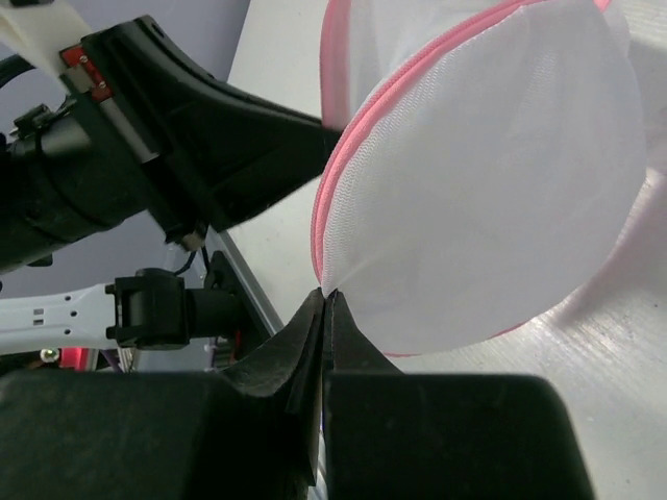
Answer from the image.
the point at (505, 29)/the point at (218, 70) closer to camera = The point at (505, 29)
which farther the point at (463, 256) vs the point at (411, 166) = The point at (463, 256)
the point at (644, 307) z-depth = 20 centimetres
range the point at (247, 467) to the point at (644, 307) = 22 centimetres
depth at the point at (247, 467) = 5 centimetres
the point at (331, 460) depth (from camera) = 3 centimetres
